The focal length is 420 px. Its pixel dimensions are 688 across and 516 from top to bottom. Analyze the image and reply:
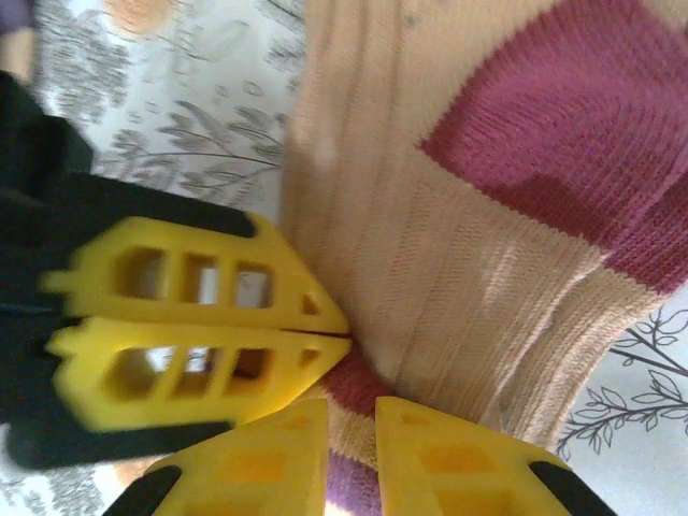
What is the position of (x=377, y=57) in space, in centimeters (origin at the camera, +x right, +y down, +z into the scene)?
(0.8, -5.0, 10.4)

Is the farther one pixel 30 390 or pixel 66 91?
pixel 66 91

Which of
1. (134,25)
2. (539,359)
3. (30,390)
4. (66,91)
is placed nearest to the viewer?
(30,390)

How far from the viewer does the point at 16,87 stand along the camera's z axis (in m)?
0.096

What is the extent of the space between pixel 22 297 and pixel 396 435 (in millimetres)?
67

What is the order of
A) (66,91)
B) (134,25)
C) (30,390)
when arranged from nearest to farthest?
(30,390)
(134,25)
(66,91)

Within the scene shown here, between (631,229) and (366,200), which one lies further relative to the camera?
(366,200)

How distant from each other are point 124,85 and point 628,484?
0.667ft

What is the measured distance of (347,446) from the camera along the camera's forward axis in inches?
4.02

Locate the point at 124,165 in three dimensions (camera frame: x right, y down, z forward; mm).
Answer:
(-89, -37, 166)

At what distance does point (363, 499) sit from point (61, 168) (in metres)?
0.115

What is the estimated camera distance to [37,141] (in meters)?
0.101

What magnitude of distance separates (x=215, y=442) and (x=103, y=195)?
5.0 cm

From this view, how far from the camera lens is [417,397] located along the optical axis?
10.0 cm

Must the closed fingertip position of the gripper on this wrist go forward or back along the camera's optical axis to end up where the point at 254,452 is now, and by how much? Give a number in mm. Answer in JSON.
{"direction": "back", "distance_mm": 23}

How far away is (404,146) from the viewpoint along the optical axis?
10.0 cm

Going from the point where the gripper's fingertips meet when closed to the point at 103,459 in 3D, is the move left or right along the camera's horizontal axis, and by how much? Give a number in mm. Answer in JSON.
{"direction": "left", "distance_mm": 45}

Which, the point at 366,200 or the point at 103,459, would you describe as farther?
the point at 366,200

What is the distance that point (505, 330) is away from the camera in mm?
91

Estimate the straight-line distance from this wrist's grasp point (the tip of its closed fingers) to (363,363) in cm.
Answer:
1.7

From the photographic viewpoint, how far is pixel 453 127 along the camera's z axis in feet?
0.302

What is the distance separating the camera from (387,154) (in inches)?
4.01

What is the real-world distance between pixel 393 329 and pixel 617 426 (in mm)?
55

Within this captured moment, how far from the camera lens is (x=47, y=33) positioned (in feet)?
0.594

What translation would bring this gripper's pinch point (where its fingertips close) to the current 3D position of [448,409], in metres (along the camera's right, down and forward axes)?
(0.022, -0.001, 0.003)

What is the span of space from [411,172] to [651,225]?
0.050 meters

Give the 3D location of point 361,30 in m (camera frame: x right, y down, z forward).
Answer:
(0.004, -0.058, 0.107)
